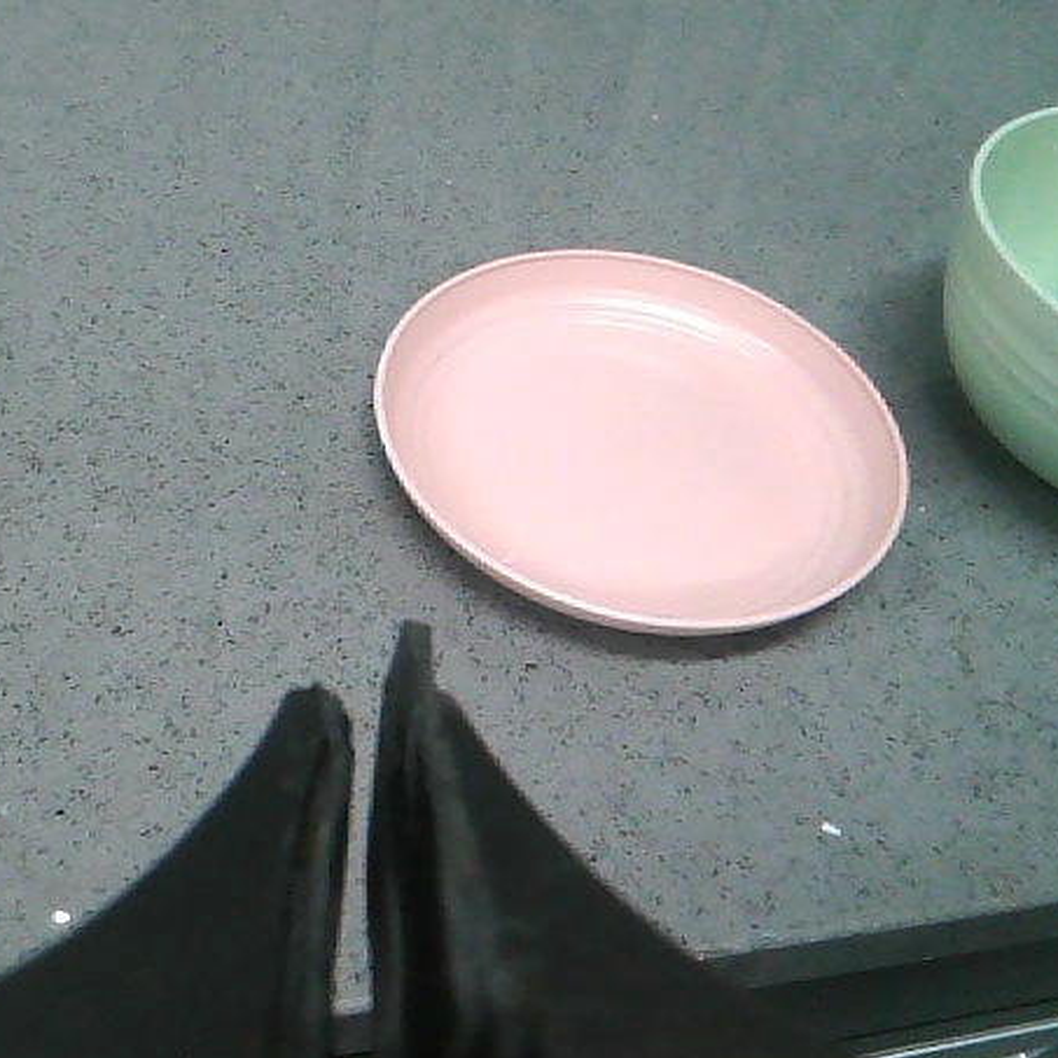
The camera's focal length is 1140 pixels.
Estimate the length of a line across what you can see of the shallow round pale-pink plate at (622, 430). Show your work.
Real span ≈ 19.2 cm
Edge pixels: (378, 368), (899, 517)
Span in the image = sqrt((899 - 378)^2 + (517 - 368)^2) = 542 px
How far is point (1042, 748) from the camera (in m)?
0.375
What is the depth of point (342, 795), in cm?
10.2
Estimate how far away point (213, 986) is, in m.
0.066
